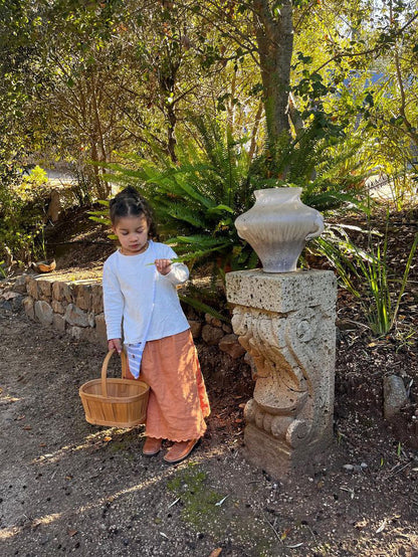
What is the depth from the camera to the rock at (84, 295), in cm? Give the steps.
Edge pixels: (83, 284), (83, 310)
Real size across the line of sight: about 26.5 cm
Size in the image = 310 - 284 = 26 px
Focal length: about 420 px
Distance = focal length * real size / size in the image = 420 * 26.5 / 26 = 428.1 cm
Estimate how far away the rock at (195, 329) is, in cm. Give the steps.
Edge pixels: (192, 320), (196, 339)
Real size across the line of sight: about 15.1 cm
Size in the image = sqrt((196 - 192)^2 + (339 - 320)^2) = 19 px
Distance = focal length * real size / size in the image = 420 * 15.1 / 19 = 333.8 cm
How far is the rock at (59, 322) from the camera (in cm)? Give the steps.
Edge pixels: (59, 314), (59, 331)
Real size across the line of sight: about 18.5 cm
Size in the image = 331 - 314 = 17 px
Distance = focal length * real size / size in the image = 420 * 18.5 / 17 = 457.1 cm
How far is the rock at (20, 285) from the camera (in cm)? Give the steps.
Edge pixels: (22, 275), (22, 294)
Real size across the line of sight: about 24.5 cm
Size in the image = 294 - 275 = 19 px
Distance = focal length * real size / size in the image = 420 * 24.5 / 19 = 541.6 cm
